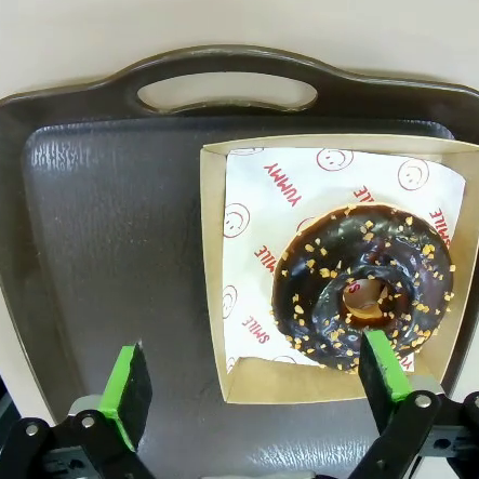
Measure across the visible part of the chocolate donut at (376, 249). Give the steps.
Physical size ≈ 9.1 cm
Edges: (272, 307), (450, 262)
Size in pixels = √((450 − 272)² + (307 − 262)²) = 184 px
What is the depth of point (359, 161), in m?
0.179
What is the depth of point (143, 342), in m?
0.244
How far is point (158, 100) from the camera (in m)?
0.188
